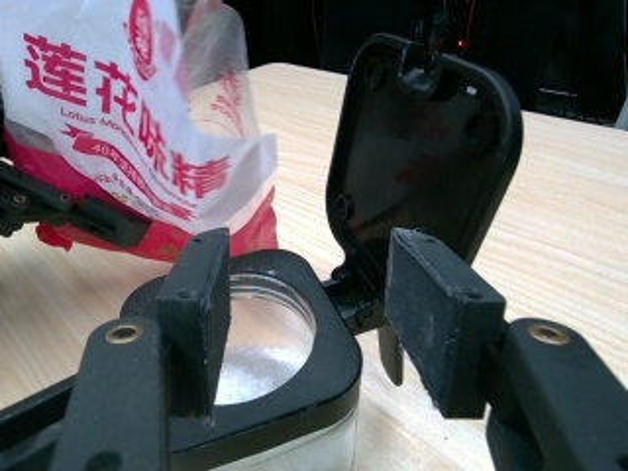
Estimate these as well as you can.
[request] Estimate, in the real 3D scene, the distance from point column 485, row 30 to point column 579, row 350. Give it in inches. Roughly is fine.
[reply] That's roughly 79 inches.
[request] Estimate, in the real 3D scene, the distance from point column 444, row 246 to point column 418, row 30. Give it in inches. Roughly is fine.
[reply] That's roughly 67 inches.
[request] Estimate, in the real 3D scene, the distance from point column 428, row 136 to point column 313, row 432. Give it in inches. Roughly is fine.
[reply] That's roughly 4 inches.
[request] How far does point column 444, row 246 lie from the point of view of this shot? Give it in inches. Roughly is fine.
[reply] Roughly 4 inches from the viewpoint.
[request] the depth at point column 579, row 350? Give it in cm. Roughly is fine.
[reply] Approximately 7 centimeters.
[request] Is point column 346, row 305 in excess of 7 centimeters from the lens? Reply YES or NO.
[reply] YES.
